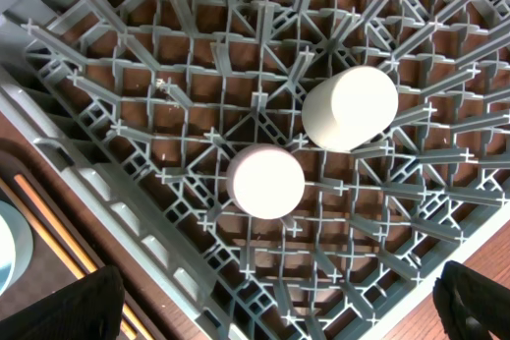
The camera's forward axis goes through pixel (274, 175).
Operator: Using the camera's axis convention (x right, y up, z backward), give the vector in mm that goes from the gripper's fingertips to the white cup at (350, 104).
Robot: (62, 92, -163)
